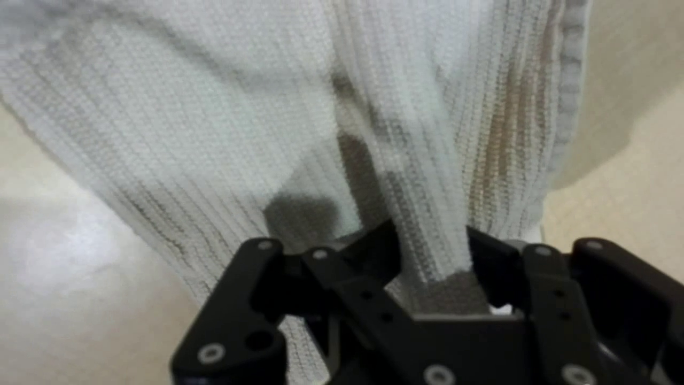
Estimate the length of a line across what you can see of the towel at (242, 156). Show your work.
Actual size: about 19.7 cm
Endpoints: (55, 156), (561, 156)
Apparent size = 561 - 55 = 506 px
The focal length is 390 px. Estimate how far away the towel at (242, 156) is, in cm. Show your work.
Distance from the camera = focal length * actual size / apparent size = 390 * 19.7 / 506 = 15.2 cm
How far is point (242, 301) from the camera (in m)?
0.097
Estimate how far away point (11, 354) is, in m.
0.168
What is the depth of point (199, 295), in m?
0.163
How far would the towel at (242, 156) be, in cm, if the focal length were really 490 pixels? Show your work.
Distance from the camera = focal length * actual size / apparent size = 490 * 19.7 / 506 = 19.1 cm
